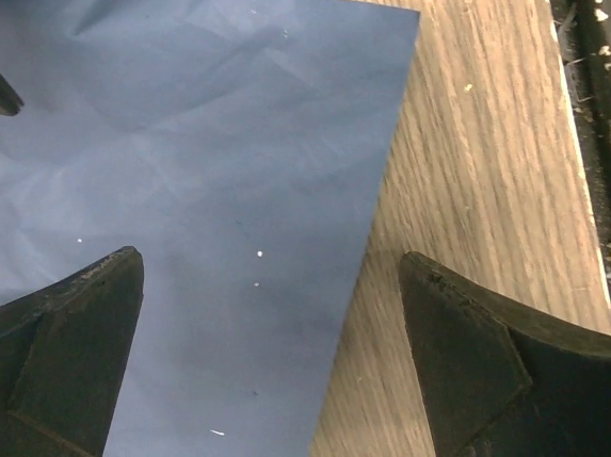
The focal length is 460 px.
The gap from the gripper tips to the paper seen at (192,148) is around 0.048 metres.
